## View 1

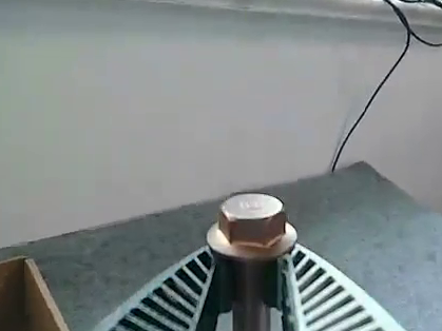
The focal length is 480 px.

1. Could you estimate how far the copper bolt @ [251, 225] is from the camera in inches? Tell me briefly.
About 4.6 in from the camera.
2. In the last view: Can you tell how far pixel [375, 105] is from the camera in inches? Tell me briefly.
Around 28.1 in.
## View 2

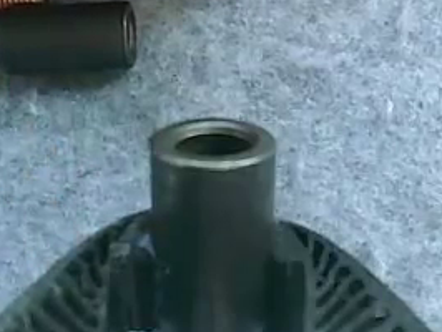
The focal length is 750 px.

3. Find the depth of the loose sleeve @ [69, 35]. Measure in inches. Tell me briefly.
Roughly 7.8 in.
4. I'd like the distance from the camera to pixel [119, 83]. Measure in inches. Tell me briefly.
Pixel [119, 83] sits about 8.4 in away.
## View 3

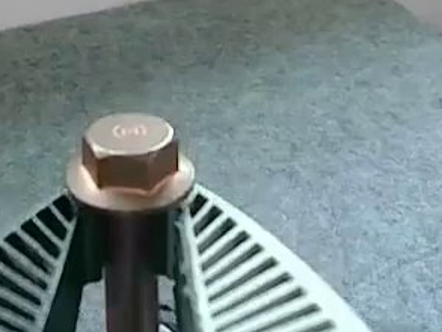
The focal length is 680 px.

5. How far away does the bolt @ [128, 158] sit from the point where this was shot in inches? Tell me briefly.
Roughly 4.5 in from the viewpoint.
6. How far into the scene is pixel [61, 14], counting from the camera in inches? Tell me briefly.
I'd say 20.2 in.
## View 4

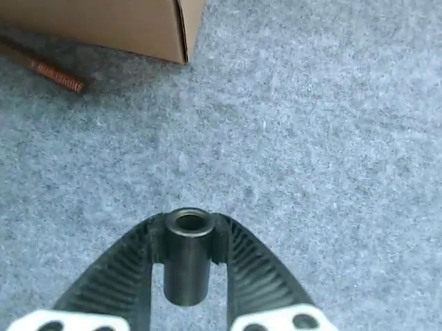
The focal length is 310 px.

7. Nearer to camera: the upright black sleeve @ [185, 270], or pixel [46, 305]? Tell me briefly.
The upright black sleeve @ [185, 270], by the look of it.
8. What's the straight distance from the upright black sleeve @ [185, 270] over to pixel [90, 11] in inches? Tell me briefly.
Close to 4.9 in.
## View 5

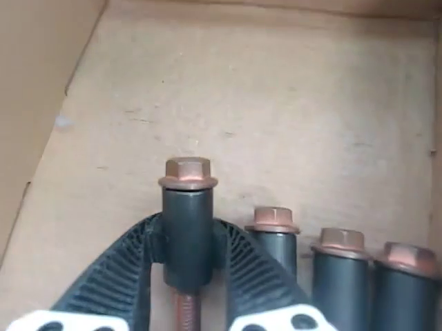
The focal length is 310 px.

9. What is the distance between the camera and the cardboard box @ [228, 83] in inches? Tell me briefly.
Depth: 6.7 in.
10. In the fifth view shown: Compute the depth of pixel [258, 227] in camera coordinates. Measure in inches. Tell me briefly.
Depth: 5.0 in.
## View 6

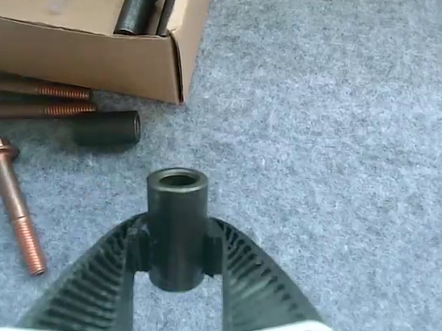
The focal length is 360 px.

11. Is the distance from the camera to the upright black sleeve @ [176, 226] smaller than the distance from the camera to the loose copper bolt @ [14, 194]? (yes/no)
Yes.
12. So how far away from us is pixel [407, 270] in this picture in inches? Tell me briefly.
I'd say 7.5 in.
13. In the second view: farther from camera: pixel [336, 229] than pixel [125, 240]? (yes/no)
Yes.
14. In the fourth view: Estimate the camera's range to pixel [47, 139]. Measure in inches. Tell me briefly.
The camera is 7.3 in from pixel [47, 139].
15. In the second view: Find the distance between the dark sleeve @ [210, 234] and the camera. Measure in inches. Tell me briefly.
Around 4.3 in.
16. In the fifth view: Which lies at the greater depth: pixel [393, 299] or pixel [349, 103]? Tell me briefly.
pixel [349, 103]
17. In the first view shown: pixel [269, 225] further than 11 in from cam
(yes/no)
No.
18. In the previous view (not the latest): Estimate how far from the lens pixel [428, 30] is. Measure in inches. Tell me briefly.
Looks like 6.1 in.
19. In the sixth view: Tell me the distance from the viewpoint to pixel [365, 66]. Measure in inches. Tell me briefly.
It's roughly 8.8 in from the lens.
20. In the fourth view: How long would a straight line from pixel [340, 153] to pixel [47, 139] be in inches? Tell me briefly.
roughly 6.8 in
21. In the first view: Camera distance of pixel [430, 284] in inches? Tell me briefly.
Its depth is about 19.8 in.
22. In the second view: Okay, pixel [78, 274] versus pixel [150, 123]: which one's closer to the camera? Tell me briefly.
It looks like pixel [78, 274] is nearer.
